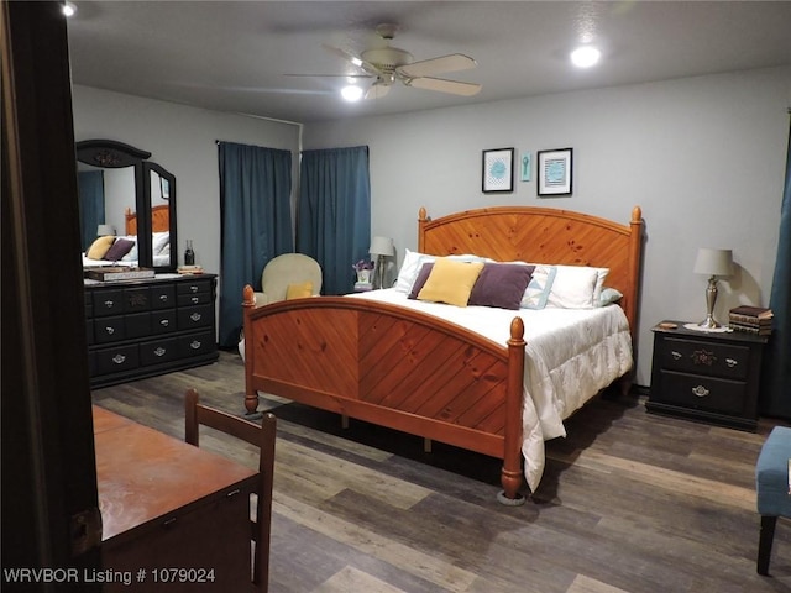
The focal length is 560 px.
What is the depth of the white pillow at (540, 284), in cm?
410.4
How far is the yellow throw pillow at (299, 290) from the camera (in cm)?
576.2
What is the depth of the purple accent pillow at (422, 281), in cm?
434.0
